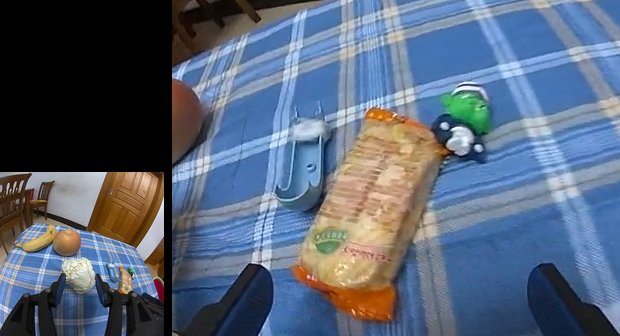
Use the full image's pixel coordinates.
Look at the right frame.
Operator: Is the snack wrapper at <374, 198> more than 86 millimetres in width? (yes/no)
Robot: No.
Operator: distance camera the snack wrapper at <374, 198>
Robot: 150 millimetres.
